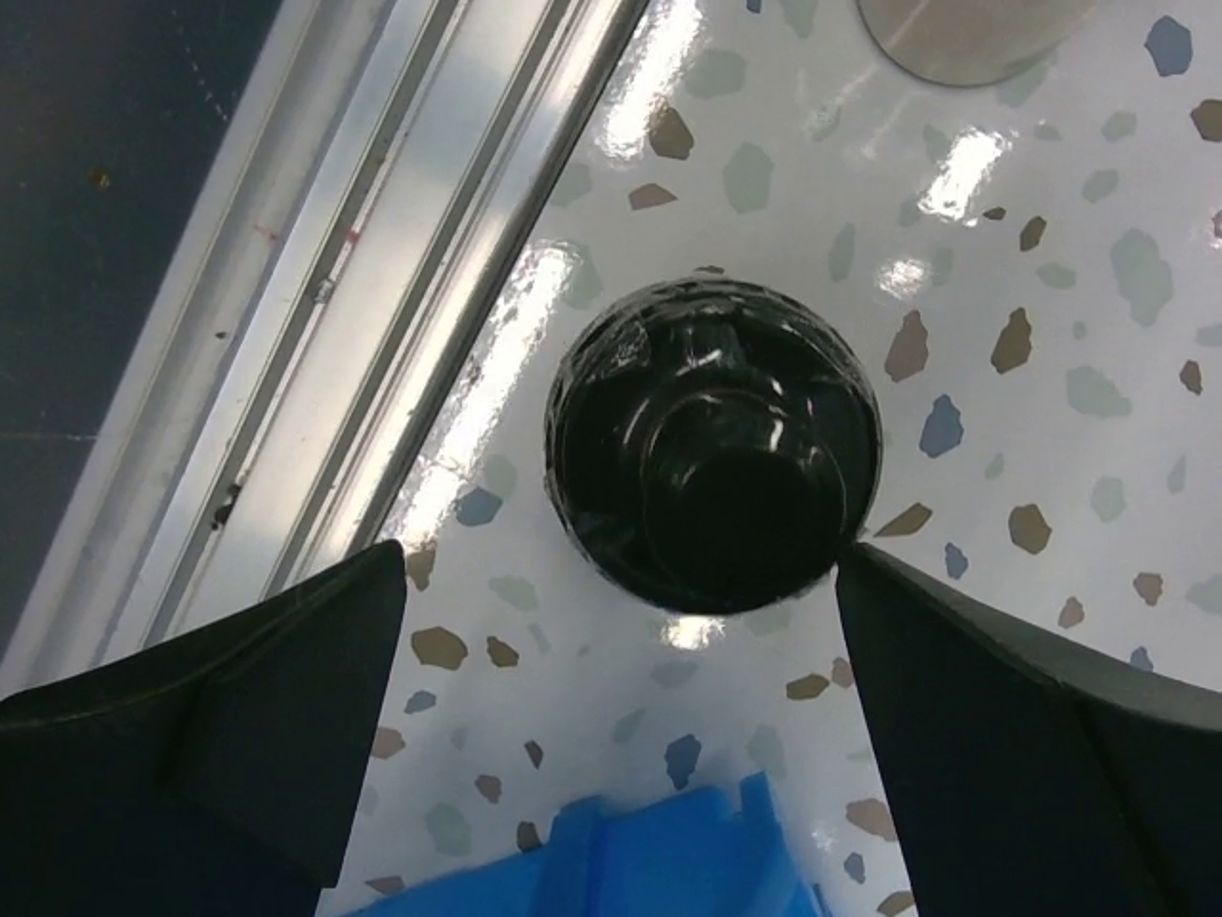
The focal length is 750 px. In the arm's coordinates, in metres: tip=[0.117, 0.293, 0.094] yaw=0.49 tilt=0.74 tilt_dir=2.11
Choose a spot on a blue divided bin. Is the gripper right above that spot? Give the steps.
Blue divided bin: pixel (680, 858)
Going straight down, the gripper lands at: (619, 560)
Gap right in the image ~ 0.014 m
Gap up in the image ~ -0.101 m
Image right, in the arm's axes = (cos(yaw), sin(yaw)) = (cos(0.49), sin(0.49)) = (0.882, 0.471)
Image up, in the arm's axes = (-sin(yaw), cos(yaw)) = (-0.471, 0.882)
Move = gap right * image right + gap up * image up = 0.014 * (0.882, 0.471) + (-0.101) * (-0.471, 0.882) = (0.060, -0.082) m
Target = tip + move = (0.117, 0.293) + (0.060, -0.082) = (0.177, 0.211) m
Length of the move = sqrt(0.060**2 + (-0.082)**2) = 0.102 m
Lined up (within 0.02 m)? 0.102 >= 0.02, so no
